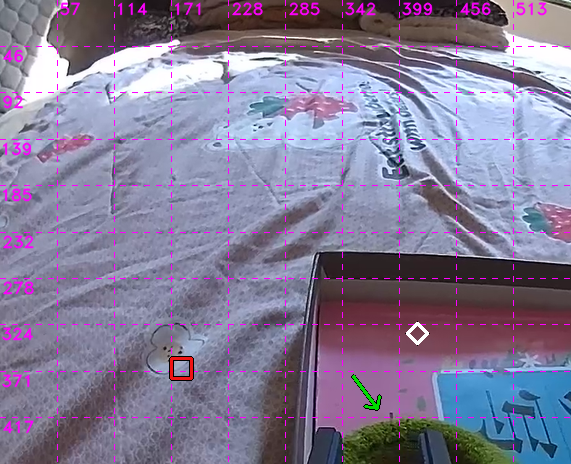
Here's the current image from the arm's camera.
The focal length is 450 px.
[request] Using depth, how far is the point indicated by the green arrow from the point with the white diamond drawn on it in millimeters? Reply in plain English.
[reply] ~54 mm
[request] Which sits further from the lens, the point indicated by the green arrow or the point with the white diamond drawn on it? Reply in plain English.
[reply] The farther one is the point with the white diamond drawn on it.
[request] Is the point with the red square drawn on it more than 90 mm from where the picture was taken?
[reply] yes
